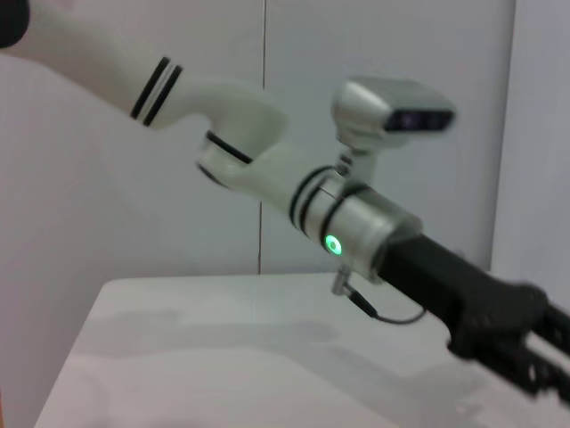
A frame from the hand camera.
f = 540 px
Input: Please report the distance between the lens and pixel (x=417, y=212).
a: 85.8 cm
b: 34.5 cm
c: 54.4 cm
d: 135.4 cm
Output: a: 85.8 cm
Input: Pixel (x=26, y=272) further away than pixel (x=94, y=53)?
a: No
b: Yes
Output: b: Yes
Input: i need the depth for pixel (x=115, y=51)
a: 42.2 cm
b: 19.8 cm
c: 89.9 cm
d: 9.3 cm
Output: a: 42.2 cm
Input: Find the distance between pixel (x=90, y=356) and the camera.
a: 53.7 cm
b: 34.0 cm
c: 84.8 cm
d: 21.5 cm
Output: a: 53.7 cm
Input: In this picture, how far from the camera is pixel (x=390, y=300)?
a: 35.2 cm
b: 73.7 cm
Output: b: 73.7 cm
Input: How far from the camera would you say pixel (x=232, y=391) is?
a: 80.1 cm
b: 47.6 cm
Output: b: 47.6 cm
